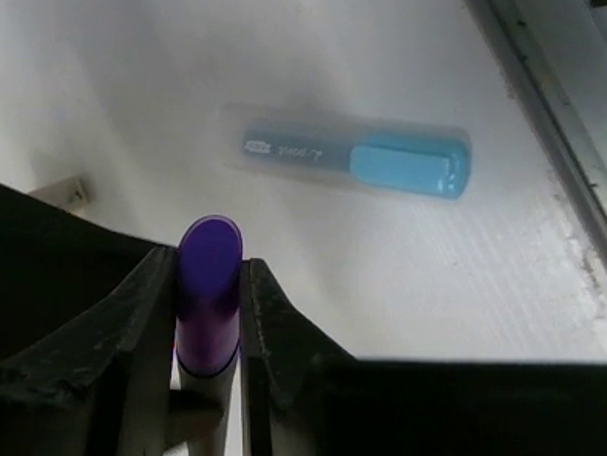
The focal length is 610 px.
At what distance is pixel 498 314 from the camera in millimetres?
266

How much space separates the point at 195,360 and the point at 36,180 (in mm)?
299

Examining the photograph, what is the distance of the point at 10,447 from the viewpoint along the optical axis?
33 mm

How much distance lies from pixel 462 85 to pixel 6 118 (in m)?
0.275

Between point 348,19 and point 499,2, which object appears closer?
point 499,2

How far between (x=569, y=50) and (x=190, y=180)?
0.181 m

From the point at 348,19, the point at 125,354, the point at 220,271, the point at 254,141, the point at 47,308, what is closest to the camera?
the point at 125,354

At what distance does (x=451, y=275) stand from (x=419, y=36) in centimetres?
10.1

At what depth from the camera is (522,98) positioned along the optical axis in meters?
0.237

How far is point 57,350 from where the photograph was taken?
3.10 inches

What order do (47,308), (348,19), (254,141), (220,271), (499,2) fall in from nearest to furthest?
1. (220,271)
2. (47,308)
3. (499,2)
4. (348,19)
5. (254,141)

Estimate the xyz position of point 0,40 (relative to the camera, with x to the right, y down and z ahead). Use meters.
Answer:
(-0.184, -0.114, 0.345)

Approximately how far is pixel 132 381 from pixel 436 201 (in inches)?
8.17

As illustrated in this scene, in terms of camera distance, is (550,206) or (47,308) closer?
(47,308)

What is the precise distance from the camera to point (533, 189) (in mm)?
245

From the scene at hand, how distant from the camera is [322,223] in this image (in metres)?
0.289

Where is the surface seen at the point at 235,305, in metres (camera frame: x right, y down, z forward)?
(-0.012, 0.014, 0.107)

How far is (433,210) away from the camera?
0.264 meters

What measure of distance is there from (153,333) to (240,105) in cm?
21.0

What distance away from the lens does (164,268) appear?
128 millimetres

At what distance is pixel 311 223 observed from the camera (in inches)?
11.46

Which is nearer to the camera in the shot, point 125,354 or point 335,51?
point 125,354

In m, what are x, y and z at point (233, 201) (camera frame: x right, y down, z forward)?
(-0.036, -0.013, 0.306)
